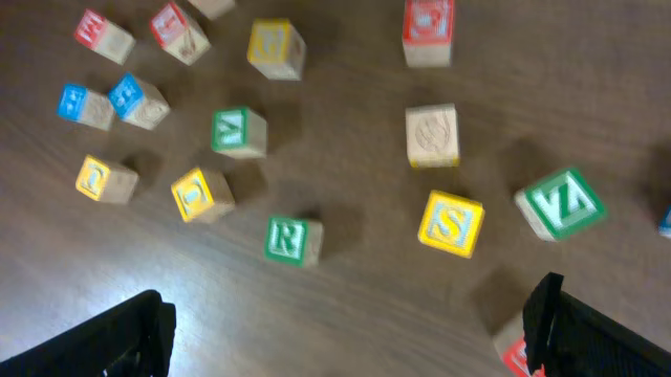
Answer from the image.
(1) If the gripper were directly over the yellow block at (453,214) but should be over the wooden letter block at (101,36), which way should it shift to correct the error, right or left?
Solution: Left
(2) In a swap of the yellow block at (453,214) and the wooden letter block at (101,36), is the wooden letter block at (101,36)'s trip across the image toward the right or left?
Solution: Right
